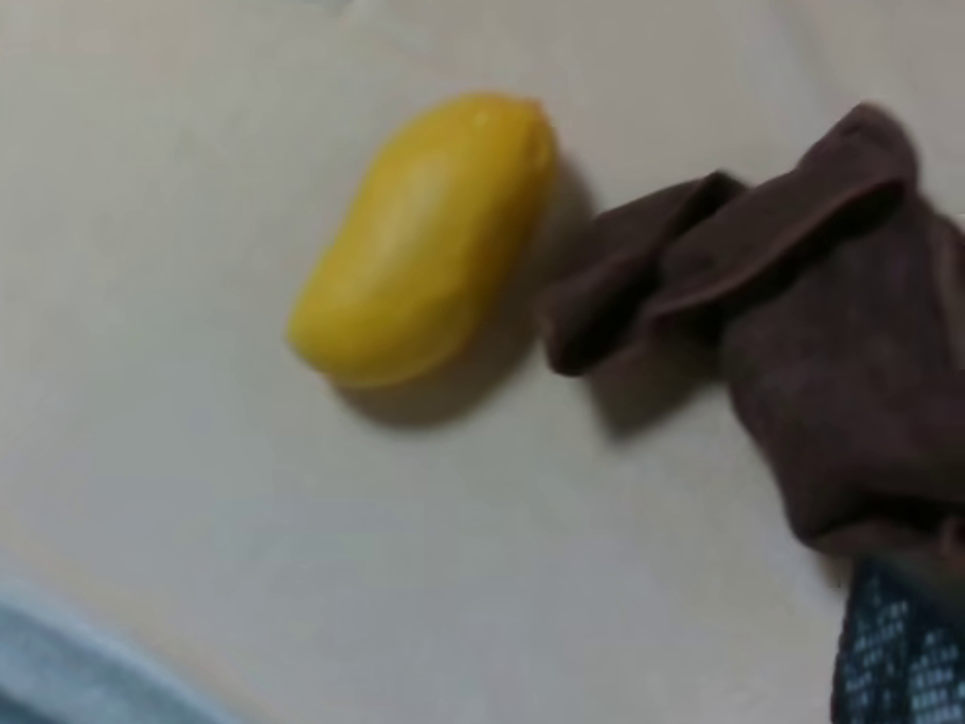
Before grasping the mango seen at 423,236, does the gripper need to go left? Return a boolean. false
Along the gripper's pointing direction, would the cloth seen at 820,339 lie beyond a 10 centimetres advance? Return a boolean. true
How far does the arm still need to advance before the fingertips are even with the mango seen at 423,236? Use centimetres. 27.6
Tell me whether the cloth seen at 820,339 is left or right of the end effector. right
